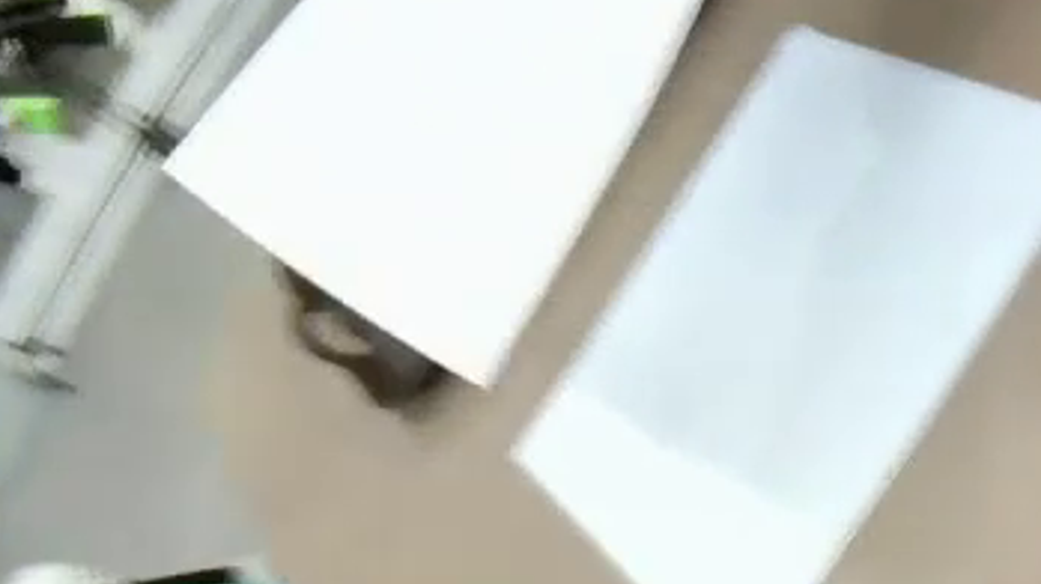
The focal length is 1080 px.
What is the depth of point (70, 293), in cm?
388.4
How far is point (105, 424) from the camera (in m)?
3.328
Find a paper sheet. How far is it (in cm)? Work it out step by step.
Pixel: (777, 356)
Endpoints: (630, 577), (955, 77)
Span in the image = sqrt((955 - 630)^2 + (577 - 77)^2) = 596 px
True span ≈ 29.6 cm
Depth = focal length * true span / span in the image = 1080 * 29.6 / 596 = 53.6 cm
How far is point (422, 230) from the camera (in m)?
0.370
